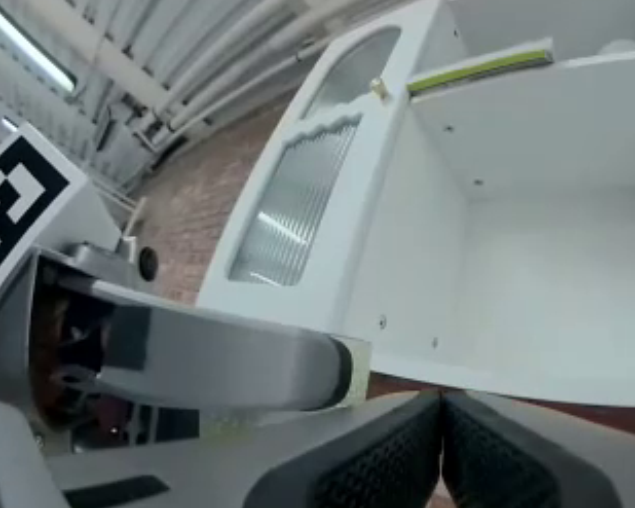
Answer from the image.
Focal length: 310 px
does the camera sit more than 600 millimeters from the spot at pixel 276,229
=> no
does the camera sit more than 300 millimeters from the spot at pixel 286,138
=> yes
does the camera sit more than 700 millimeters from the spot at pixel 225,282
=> no
